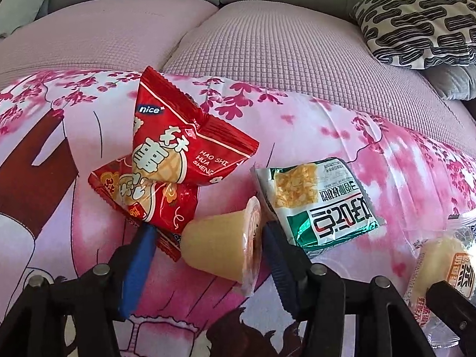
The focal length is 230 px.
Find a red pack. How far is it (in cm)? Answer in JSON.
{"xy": [180, 143], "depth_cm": 10.2}
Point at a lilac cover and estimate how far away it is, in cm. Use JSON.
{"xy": [273, 45], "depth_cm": 29.4}
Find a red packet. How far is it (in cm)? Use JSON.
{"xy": [167, 205], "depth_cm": 11.0}
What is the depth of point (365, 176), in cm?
15.4
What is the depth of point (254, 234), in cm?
10.5
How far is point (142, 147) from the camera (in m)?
0.10
